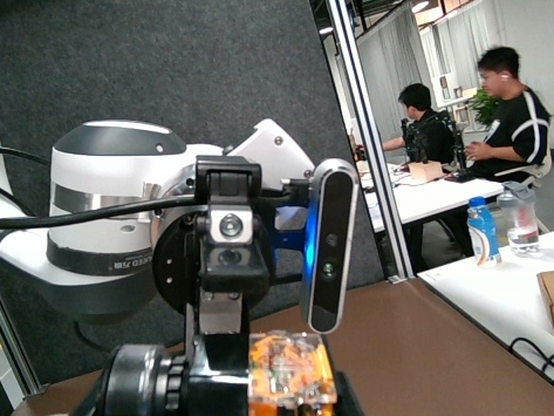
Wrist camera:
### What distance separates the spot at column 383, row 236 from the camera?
139.0 centimetres

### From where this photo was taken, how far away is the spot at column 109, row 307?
31.3 centimetres

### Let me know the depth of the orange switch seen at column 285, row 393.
12.0 centimetres

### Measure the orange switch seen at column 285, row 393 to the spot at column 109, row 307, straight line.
22.8 centimetres

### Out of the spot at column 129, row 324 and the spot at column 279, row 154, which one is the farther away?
the spot at column 129, row 324

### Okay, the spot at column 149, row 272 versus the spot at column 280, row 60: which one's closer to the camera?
the spot at column 149, row 272

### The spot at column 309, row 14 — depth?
131.4 centimetres

